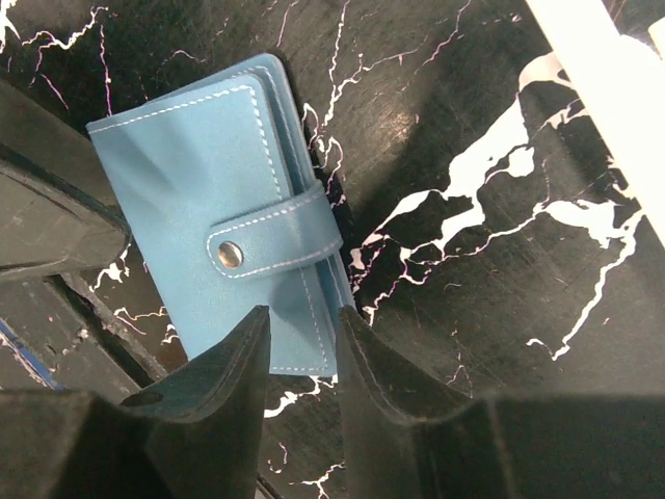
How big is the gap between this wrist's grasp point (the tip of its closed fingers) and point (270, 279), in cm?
1.5

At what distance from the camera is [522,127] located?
12.3 centimetres

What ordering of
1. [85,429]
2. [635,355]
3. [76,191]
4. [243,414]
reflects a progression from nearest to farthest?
[85,429]
[243,414]
[76,191]
[635,355]

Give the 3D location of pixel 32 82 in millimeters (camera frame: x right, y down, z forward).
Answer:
(-124, -69, 178)

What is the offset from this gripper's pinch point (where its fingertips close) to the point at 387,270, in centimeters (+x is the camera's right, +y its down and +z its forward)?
(2.9, -1.3, 0.6)

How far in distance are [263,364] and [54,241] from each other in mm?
64

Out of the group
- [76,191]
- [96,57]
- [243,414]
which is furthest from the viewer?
[96,57]

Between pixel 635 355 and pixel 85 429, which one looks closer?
pixel 85 429

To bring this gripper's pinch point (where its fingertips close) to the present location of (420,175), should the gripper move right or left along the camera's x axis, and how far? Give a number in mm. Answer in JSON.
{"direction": "right", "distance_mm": 37}

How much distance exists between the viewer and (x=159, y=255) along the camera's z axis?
0.541 feet

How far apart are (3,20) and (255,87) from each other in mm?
125

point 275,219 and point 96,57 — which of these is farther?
point 96,57

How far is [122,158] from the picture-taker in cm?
15.2

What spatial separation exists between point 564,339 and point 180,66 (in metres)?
0.154

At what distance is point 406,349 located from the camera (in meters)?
0.165

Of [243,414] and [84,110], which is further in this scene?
[84,110]

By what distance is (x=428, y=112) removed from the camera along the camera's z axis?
0.426 ft

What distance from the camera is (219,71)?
0.482 feet

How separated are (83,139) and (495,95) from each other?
144mm

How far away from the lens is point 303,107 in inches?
5.59

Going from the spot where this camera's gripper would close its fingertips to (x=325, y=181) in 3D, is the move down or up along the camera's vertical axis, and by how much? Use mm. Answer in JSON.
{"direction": "up", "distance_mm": 43}

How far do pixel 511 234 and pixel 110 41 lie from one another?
5.96 inches

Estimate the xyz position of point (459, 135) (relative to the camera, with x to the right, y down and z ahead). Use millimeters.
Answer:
(36, -32, 129)

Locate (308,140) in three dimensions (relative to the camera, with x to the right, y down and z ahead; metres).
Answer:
(-0.008, -0.035, 0.146)

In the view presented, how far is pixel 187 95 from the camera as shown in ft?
0.441

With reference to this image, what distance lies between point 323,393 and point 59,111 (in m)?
0.160

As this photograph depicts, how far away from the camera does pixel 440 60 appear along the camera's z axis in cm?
12.3
